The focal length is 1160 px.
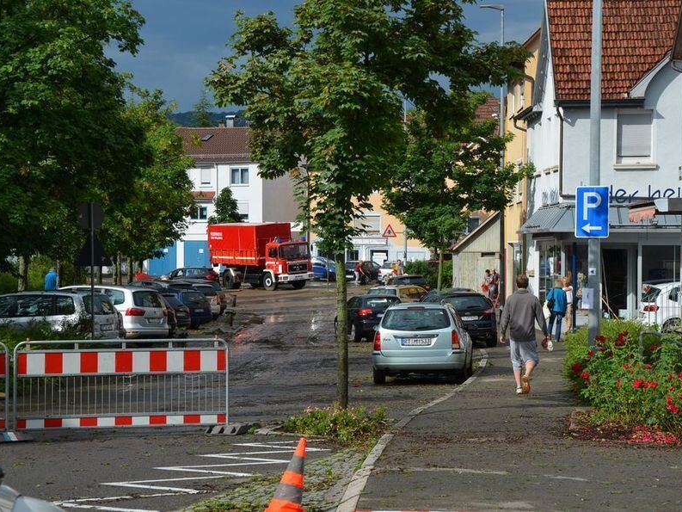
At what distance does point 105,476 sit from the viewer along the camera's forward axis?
1076 cm

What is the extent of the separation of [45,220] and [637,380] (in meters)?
14.7

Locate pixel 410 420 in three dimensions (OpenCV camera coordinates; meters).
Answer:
(0.86, 2.03, 14.37)

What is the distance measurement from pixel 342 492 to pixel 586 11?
100ft

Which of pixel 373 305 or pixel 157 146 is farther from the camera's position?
pixel 157 146

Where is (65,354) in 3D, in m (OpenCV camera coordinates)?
(-3.30, 1.18, 13.89)

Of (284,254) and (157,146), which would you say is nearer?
(157,146)

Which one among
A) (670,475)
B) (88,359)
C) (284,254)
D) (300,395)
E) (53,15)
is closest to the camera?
(670,475)

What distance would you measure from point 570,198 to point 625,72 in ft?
13.6

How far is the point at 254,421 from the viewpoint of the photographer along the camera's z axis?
50.4ft

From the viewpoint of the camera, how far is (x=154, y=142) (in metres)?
47.6

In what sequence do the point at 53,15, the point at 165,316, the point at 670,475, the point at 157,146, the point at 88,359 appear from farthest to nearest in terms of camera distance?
the point at 157,146 > the point at 165,316 > the point at 53,15 > the point at 88,359 > the point at 670,475

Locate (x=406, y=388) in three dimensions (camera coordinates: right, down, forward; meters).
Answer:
(1.17, 2.38, 20.90)

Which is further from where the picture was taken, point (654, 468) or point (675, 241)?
point (675, 241)

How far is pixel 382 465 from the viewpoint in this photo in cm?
1048

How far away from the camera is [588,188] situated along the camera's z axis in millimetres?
17044

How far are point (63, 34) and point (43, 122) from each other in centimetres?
171

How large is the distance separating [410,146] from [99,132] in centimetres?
2531

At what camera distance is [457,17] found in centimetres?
1544

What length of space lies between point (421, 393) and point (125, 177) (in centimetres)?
890

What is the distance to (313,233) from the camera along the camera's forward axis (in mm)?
14551

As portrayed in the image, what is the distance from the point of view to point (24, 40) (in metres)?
22.2
